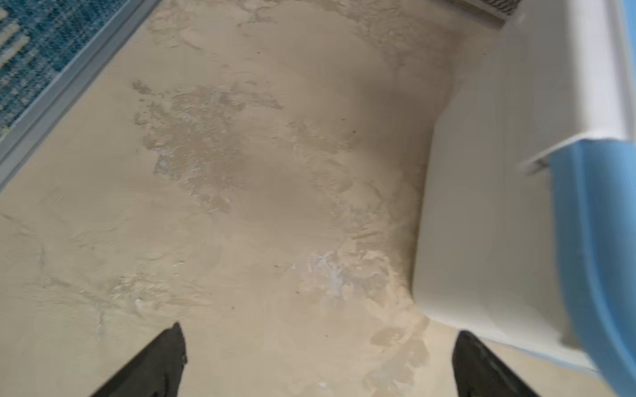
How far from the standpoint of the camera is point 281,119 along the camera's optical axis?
280 mm

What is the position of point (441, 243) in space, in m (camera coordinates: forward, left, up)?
(0.217, -0.088, -0.030)

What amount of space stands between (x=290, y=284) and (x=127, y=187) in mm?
148

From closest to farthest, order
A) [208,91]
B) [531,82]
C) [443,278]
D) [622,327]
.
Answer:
[622,327], [531,82], [443,278], [208,91]

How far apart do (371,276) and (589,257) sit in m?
0.17

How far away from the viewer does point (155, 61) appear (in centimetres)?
27.5

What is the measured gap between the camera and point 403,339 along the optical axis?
0.24m

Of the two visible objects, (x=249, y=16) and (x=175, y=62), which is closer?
(x=175, y=62)

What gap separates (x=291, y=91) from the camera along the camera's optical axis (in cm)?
29.2

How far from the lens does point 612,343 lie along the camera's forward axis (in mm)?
84

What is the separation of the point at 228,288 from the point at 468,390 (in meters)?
0.18

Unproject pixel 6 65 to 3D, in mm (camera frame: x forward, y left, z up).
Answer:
(256, 275, 110)

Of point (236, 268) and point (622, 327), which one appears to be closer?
point (622, 327)

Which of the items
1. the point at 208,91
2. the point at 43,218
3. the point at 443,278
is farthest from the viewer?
the point at 208,91

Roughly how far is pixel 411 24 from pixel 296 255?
29.2cm

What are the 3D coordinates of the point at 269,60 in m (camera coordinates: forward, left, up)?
(0.298, 0.049, 0.133)

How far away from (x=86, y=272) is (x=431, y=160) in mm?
291

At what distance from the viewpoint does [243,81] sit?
11.22 inches

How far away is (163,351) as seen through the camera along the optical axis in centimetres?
8.7

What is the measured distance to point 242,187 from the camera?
255 millimetres

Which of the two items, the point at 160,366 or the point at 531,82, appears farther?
the point at 531,82

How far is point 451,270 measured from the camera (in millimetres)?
195

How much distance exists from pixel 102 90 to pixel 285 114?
0.16 metres
